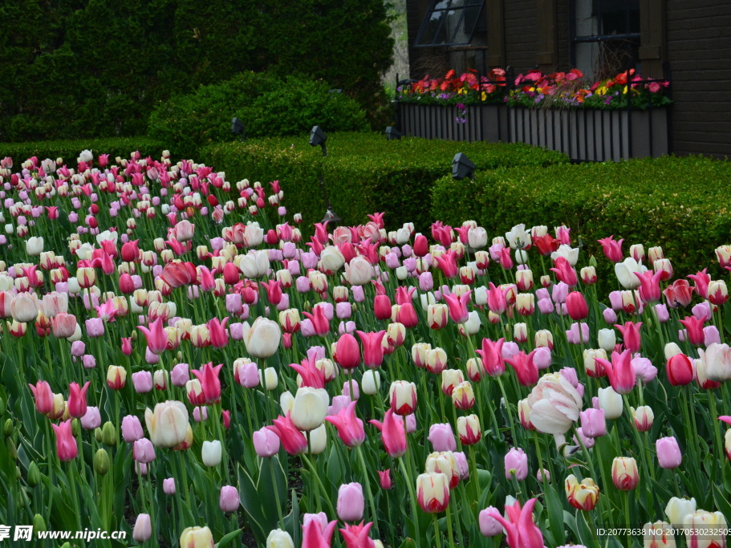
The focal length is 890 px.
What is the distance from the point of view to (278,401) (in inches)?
132

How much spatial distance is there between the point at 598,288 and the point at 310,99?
8.07 meters

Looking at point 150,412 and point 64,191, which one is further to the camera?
point 64,191

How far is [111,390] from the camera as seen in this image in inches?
133

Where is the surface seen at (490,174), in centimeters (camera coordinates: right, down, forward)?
(86, -69, 614)

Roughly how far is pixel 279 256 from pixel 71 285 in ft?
3.61

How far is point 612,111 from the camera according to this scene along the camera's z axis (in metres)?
9.66

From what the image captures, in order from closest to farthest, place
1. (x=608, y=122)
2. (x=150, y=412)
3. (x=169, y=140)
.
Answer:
1. (x=150, y=412)
2. (x=608, y=122)
3. (x=169, y=140)

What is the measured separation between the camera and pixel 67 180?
29.4 ft

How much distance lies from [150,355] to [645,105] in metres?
7.65

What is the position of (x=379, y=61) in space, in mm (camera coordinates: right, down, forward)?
(287, -4229, 17718)

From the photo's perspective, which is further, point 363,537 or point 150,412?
point 150,412

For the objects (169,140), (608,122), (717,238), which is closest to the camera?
(717,238)

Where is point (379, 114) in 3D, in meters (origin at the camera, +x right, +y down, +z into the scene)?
(0.28, -3.11, 17.36)

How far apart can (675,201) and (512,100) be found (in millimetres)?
7351

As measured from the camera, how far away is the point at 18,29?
16.1m

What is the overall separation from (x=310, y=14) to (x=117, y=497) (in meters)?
15.7

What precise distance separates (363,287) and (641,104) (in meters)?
6.33

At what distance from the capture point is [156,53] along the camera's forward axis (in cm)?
1668

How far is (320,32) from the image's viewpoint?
17221 millimetres

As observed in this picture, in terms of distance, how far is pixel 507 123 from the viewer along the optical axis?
1194 cm

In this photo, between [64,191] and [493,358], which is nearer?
[493,358]

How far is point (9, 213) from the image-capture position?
9.14 meters
